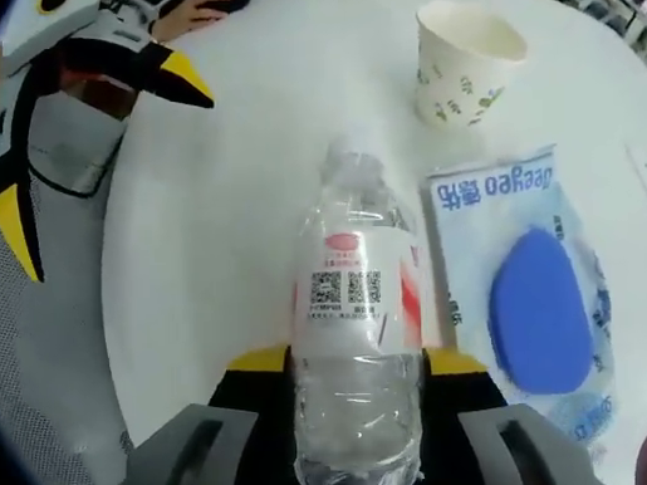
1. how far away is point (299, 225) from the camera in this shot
0.164 m
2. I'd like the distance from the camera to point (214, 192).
0.181 m
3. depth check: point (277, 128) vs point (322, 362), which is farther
point (277, 128)
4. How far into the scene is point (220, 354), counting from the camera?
0.150 m
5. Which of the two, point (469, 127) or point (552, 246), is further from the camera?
point (469, 127)
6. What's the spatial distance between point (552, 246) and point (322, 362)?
0.154 m
